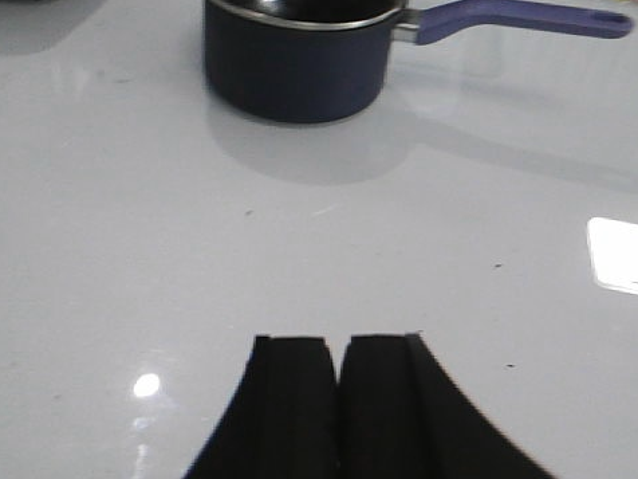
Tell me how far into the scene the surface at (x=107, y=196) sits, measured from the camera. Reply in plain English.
The distance between the lens and the surface at (x=107, y=196) is 45.1 cm.

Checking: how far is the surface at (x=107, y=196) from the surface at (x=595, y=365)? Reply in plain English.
distance from the surface at (x=107, y=196) to the surface at (x=595, y=365) is roughly 32.8 cm

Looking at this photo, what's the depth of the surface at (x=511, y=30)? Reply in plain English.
Along the camera's viewing axis, the surface at (x=511, y=30) is 71.9 cm out.

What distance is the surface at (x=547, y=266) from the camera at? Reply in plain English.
The range from the camera to the surface at (x=547, y=266) is 44.9 cm.

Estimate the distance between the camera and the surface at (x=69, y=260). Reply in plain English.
The surface at (x=69, y=260) is at a depth of 40.6 cm.

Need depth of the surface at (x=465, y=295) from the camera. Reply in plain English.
The surface at (x=465, y=295) lies at roughly 42.1 cm from the camera.

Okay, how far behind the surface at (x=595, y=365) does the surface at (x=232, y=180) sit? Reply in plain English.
Behind the surface at (x=595, y=365), at a greater camera distance, sits the surface at (x=232, y=180), by 8.7 cm.

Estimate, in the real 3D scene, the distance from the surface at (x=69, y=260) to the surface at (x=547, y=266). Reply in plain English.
The 3D distance between the surface at (x=69, y=260) and the surface at (x=547, y=266) comes to 31.0 cm.

